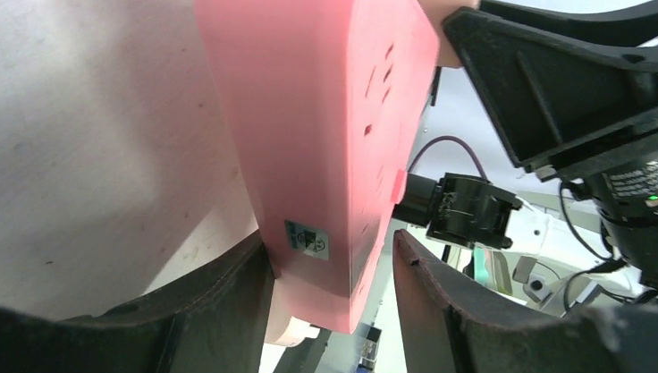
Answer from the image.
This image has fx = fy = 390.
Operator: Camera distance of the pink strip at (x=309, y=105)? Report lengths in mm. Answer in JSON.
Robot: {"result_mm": 72}
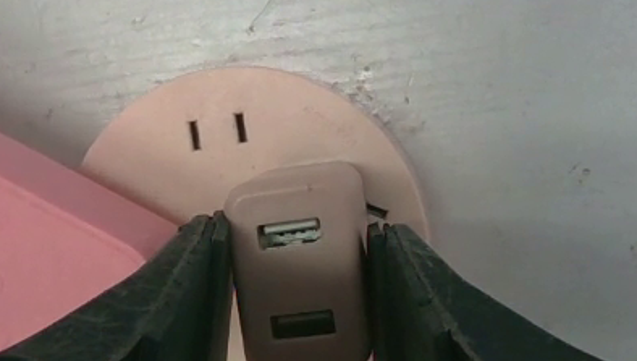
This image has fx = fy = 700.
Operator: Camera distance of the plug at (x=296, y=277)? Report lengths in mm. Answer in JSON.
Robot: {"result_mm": 138}
